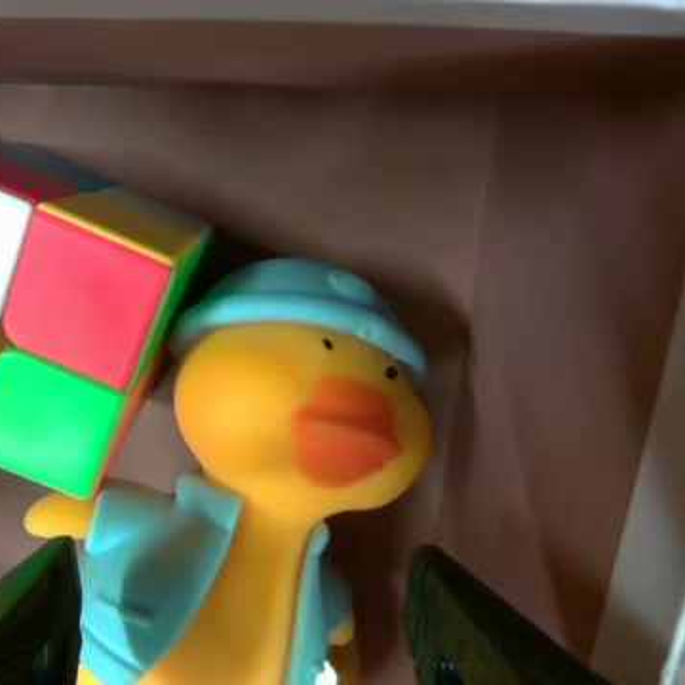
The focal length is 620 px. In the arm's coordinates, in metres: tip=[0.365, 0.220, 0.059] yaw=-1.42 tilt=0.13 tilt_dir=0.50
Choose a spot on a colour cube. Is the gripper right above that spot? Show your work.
Colour cube: pixel (29, 269)
Going straight down, the gripper lands at: (268, 393)
Error right in the picture ~ -0.038 m
Error up in the picture ~ 0.042 m
Picture right, in the arm's axes = (cos(yaw), sin(yaw)) = (cos(-1.42), sin(-1.42)) = (0.150, -0.989)
Picture up, in the arm's axes = (-sin(yaw), cos(yaw)) = (0.989, 0.150)
Move = error right * picture right + error up * picture up = -0.038 * (0.150, -0.989) + 0.042 * (0.989, 0.150) = (0.036, 0.044) m
Target = tip + move = (0.365, 0.220) + (0.036, 0.044) = (0.401, 0.264) m
Length of the move = sqrt(0.036**2 + 0.044**2) = 0.057 m
Lined up (within 0.02 m)? 0.057 >= 0.02, so no
